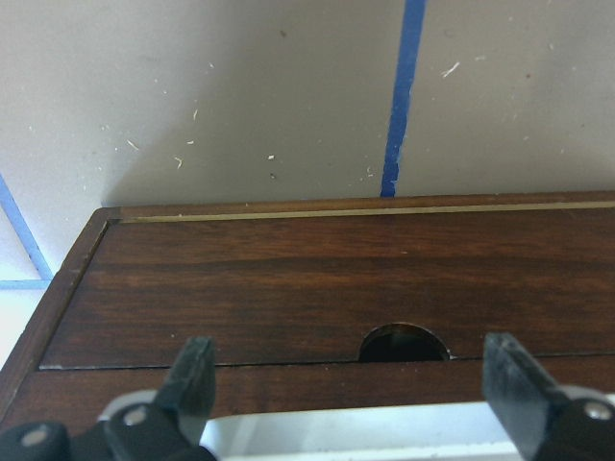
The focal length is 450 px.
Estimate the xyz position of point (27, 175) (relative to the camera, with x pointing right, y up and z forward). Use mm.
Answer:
(-172, 32, 268)

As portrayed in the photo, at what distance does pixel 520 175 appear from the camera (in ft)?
0.90

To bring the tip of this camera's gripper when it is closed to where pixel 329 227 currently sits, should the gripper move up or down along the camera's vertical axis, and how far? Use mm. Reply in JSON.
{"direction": "up", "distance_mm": 40}

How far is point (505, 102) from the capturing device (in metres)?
0.24

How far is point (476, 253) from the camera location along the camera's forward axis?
9.64 inches

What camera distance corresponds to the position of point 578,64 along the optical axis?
0.754 ft

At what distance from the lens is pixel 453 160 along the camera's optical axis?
266 millimetres

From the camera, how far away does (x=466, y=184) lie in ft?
0.91

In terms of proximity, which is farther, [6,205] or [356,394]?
[6,205]

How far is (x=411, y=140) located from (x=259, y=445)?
175 mm

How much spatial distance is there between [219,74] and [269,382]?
0.502ft

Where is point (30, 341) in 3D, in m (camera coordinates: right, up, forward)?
(-0.132, -0.052, 0.207)

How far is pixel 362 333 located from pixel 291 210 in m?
0.10

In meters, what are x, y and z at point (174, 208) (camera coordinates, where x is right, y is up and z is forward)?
(-0.088, 0.013, 0.280)

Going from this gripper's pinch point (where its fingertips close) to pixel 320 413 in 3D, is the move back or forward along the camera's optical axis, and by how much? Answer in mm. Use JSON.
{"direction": "forward", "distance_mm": 28}

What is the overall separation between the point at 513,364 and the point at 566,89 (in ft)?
0.59

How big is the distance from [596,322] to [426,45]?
155 millimetres

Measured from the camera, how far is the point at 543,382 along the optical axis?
110 millimetres

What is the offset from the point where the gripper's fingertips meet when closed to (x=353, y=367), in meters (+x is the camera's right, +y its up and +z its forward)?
(0.005, -0.020, 0.033)

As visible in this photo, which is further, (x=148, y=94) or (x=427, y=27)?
(x=148, y=94)

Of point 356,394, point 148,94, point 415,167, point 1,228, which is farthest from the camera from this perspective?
point 1,228

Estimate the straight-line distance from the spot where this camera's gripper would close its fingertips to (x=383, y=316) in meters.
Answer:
0.06

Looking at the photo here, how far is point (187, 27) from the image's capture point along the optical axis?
0.22 meters

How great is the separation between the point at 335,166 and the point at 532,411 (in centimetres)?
18.3

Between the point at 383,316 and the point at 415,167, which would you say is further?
the point at 415,167

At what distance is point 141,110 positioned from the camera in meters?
0.24

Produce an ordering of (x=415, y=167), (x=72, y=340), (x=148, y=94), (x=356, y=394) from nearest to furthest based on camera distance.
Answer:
(x=356, y=394) → (x=72, y=340) → (x=148, y=94) → (x=415, y=167)
